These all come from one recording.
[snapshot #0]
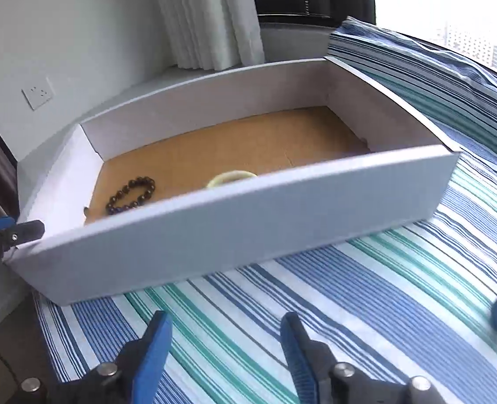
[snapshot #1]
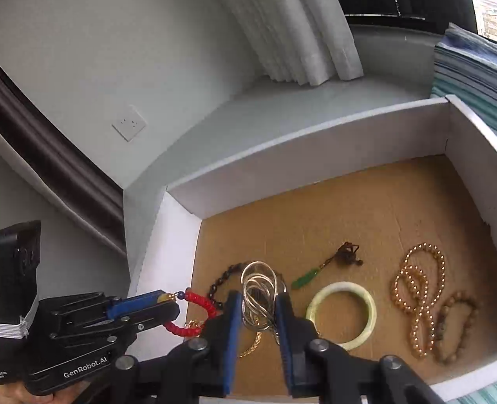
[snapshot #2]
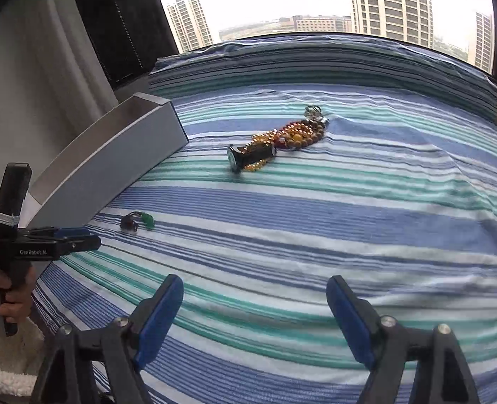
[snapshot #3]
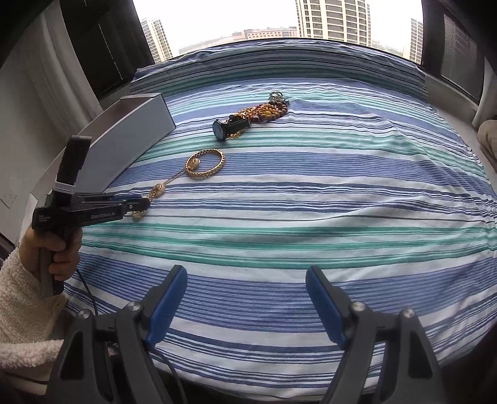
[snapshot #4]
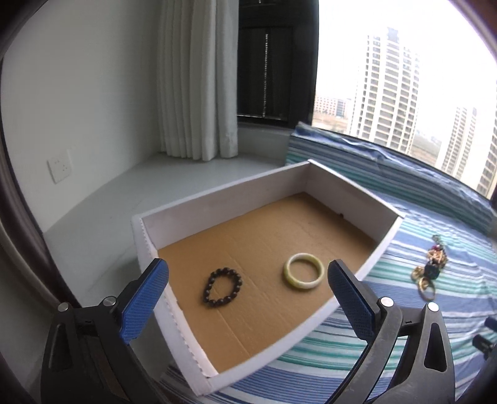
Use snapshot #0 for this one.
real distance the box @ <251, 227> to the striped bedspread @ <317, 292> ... 9.0 cm
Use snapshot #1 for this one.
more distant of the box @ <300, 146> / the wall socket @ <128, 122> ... the wall socket
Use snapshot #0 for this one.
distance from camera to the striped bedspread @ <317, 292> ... 23.9 cm
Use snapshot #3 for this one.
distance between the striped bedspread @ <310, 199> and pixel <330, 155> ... 9.7 cm
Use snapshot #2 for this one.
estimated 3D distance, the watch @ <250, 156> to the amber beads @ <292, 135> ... 8.4 cm
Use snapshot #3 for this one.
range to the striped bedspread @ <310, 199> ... 23.3 cm
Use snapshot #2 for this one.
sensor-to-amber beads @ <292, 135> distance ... 33.4 cm
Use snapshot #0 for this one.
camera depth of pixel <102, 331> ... 23.1 cm
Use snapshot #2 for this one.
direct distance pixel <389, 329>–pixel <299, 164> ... 26.8 cm
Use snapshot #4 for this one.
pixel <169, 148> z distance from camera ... 77.7 cm
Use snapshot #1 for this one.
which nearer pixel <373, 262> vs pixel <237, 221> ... pixel <373, 262>
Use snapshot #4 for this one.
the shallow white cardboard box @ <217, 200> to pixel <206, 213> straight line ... 3.7 cm
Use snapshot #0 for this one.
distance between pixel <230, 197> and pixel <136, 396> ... 15.6 cm
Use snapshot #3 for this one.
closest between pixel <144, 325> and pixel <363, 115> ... pixel <144, 325>
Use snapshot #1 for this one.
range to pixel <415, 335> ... 17.2 cm
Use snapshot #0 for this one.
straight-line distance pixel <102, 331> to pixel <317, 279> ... 23.1 cm
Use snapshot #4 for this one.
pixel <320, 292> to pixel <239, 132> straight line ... 67.3 cm
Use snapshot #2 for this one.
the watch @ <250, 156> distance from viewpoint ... 30.8 cm
